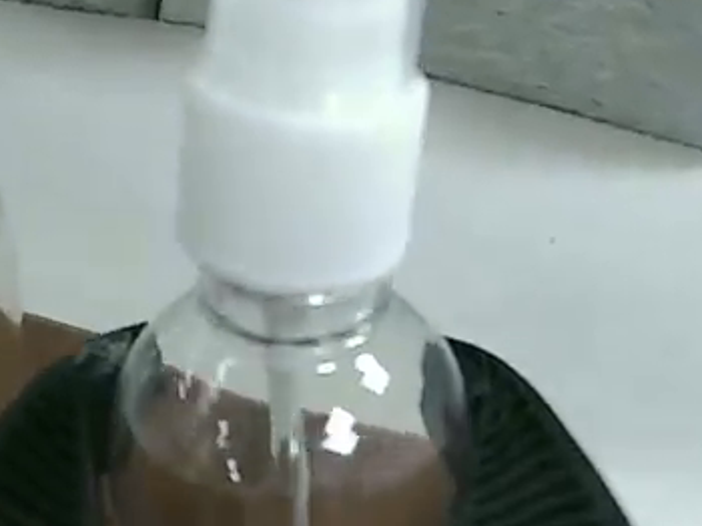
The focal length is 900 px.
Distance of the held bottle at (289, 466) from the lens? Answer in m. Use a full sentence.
The camera's distance to the held bottle at (289, 466) comes out to 0.100 meters.
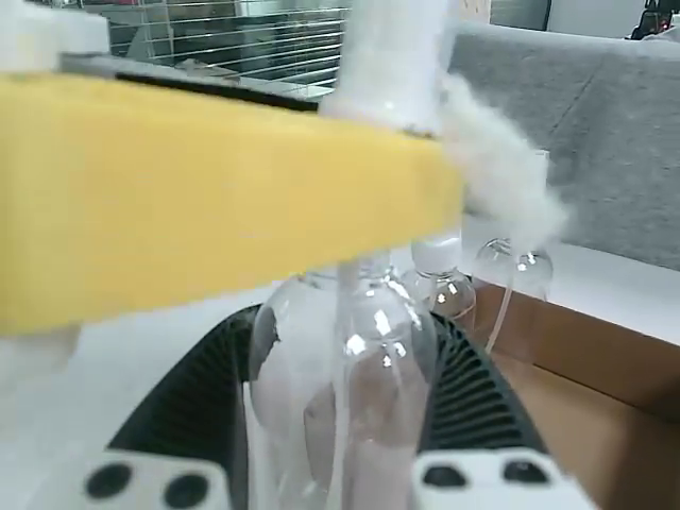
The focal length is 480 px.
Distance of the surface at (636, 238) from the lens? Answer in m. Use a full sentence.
The camera's distance to the surface at (636, 238) comes out to 0.406 meters.
